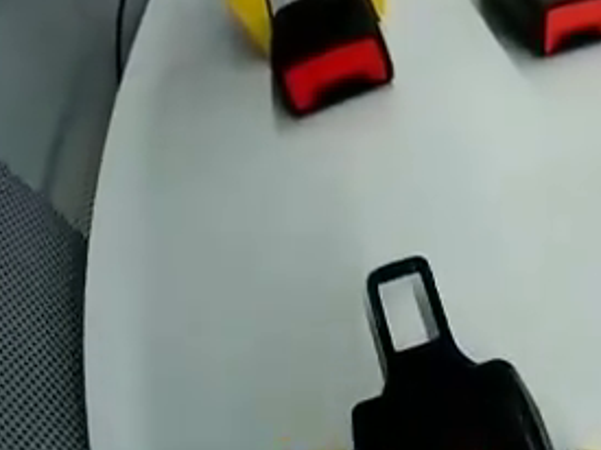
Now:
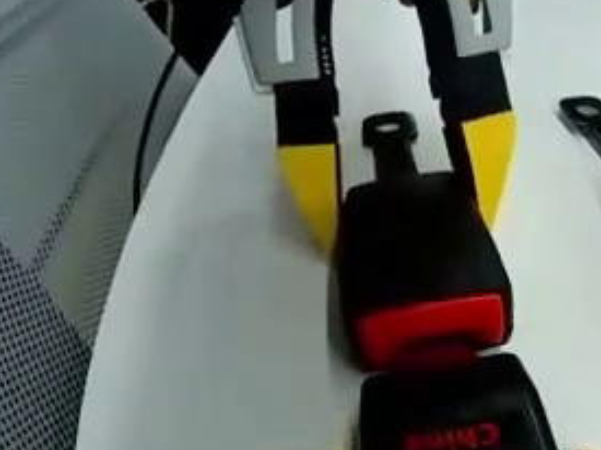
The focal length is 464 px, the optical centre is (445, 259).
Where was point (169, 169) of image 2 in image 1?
[145, 46]
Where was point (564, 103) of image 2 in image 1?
out of view
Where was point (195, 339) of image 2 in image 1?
[177, 133]
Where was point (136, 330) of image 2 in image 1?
[135, 145]
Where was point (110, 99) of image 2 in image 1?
[89, 13]
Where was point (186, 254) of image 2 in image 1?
[166, 89]
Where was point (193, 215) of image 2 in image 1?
[168, 66]
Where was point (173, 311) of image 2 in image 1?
[161, 124]
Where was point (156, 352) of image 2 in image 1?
[150, 151]
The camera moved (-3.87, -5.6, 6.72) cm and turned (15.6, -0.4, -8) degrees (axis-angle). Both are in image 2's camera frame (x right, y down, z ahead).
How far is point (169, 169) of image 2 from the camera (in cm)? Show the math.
Same point in image 1: (145, 46)
Lens distortion: too large to triangulate
Depth by eye: about 23.0 cm
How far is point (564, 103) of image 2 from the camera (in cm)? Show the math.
Same point in image 1: out of view, so can't triangulate
Depth by eye: about 24.4 cm
